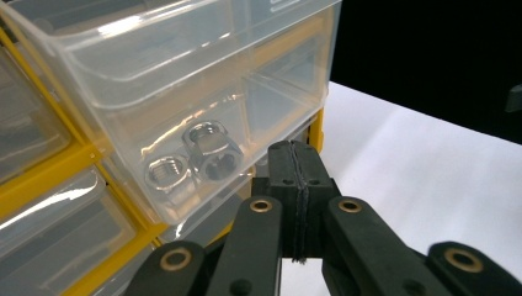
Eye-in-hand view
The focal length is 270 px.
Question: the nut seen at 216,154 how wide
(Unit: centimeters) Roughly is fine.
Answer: About 4 centimeters, judging by the image.

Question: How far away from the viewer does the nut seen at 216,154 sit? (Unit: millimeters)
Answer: It's about 239 millimeters away.

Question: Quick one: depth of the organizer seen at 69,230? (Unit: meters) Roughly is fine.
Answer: 0.16 meters, roughly.

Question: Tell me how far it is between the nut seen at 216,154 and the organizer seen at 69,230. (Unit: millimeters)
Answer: Around 118 millimeters.

